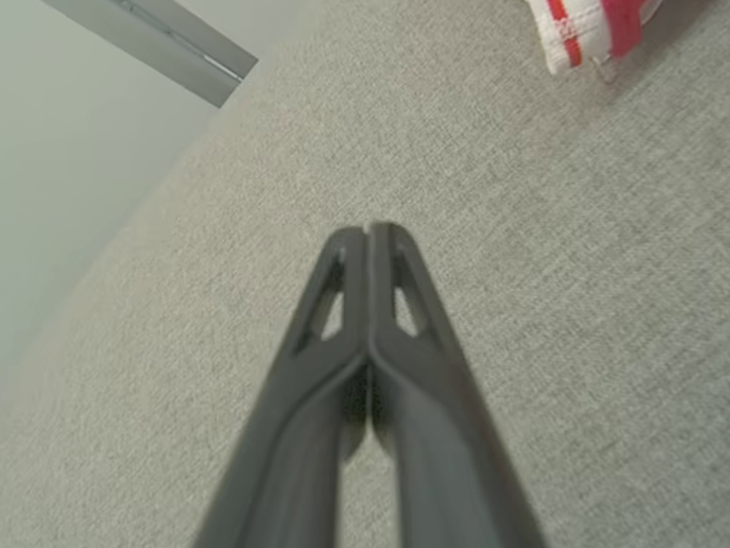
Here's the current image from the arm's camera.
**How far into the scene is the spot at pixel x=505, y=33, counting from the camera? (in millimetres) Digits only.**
233

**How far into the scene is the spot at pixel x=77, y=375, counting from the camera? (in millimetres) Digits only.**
399

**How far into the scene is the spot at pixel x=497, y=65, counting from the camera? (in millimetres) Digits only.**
229

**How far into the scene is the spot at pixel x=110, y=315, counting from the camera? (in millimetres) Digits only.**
396

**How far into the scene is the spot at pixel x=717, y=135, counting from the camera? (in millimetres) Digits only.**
166

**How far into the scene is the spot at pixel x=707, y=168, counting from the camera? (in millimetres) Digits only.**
165

